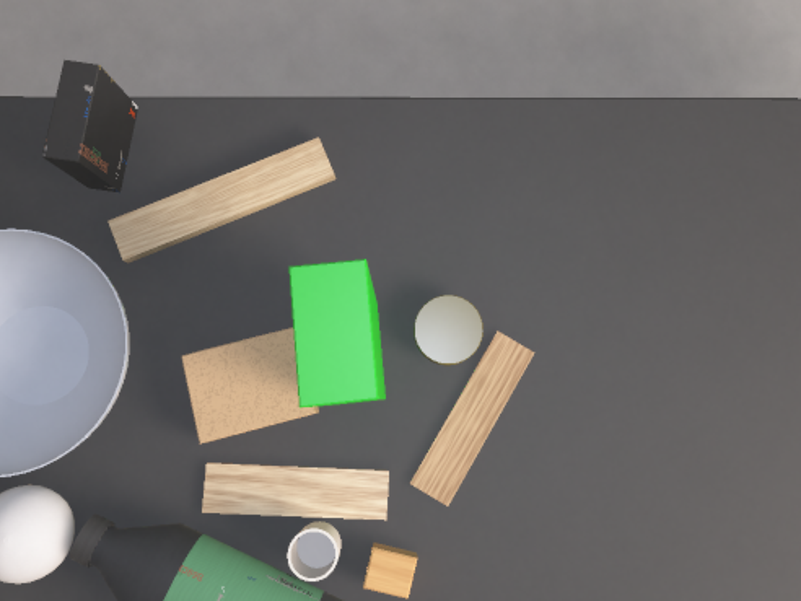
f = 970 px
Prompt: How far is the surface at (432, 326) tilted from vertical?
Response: 90°

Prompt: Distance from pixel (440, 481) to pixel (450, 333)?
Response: 10.2 cm

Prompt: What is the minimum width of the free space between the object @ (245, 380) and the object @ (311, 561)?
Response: 7.0 cm

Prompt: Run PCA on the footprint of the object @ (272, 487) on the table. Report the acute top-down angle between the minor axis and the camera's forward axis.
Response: 3°

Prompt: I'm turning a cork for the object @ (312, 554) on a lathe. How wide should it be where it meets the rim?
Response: 2.8 cm

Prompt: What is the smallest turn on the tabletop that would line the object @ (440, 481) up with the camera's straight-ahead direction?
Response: 32°

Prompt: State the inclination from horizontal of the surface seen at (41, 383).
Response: 0°

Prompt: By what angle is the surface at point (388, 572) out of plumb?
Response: 90°

